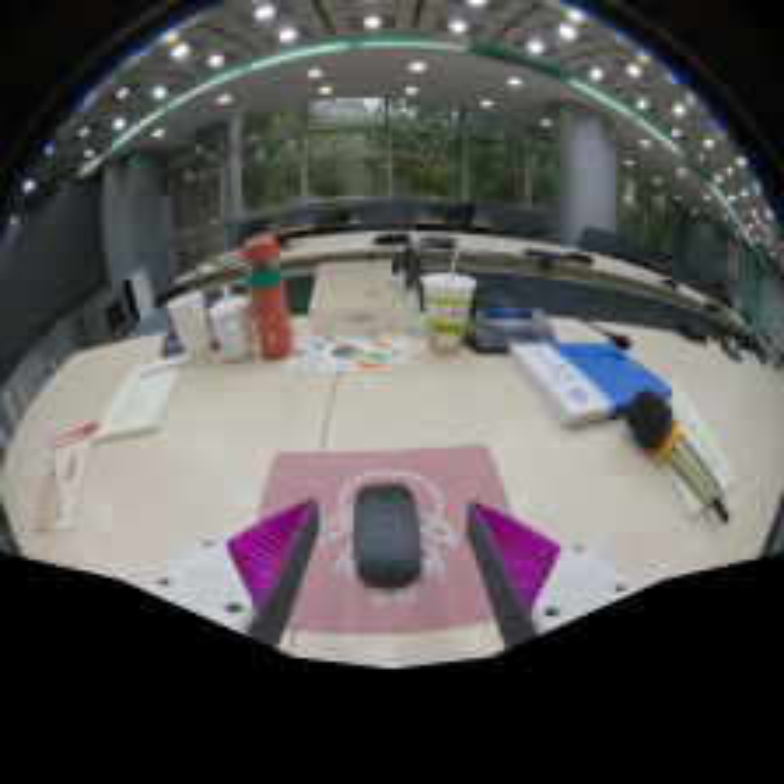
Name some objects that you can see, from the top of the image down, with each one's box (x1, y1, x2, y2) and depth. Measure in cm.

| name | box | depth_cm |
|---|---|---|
| red bottle | [242, 234, 294, 360] | 45.3 |
| black microphone | [525, 248, 592, 266] | 150.6 |
| beige box | [308, 259, 420, 336] | 61.8 |
| green and white cup | [420, 273, 476, 357] | 46.2 |
| white mug | [210, 287, 256, 360] | 48.3 |
| white paper cup | [168, 294, 210, 364] | 46.8 |
| sticker sheet | [287, 332, 410, 374] | 55.9 |
| blue and white book | [508, 343, 672, 427] | 42.1 |
| white paper booklet | [94, 357, 186, 441] | 41.9 |
| pink mouse pad | [259, 444, 511, 634] | 31.8 |
| black computer mouse | [354, 483, 420, 588] | 24.1 |

